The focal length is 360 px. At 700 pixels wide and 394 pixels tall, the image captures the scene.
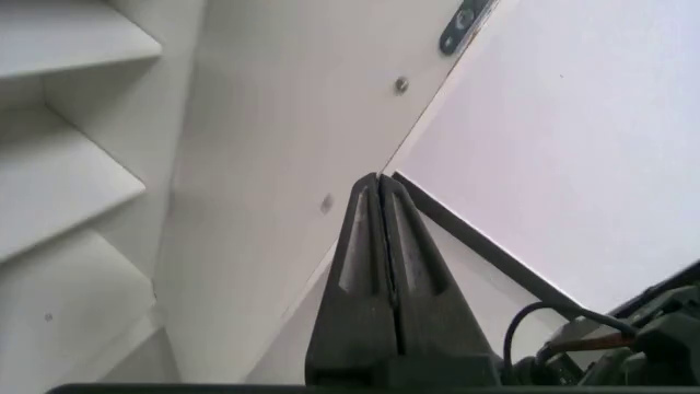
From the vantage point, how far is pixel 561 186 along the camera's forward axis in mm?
854

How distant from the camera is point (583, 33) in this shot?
70.6cm
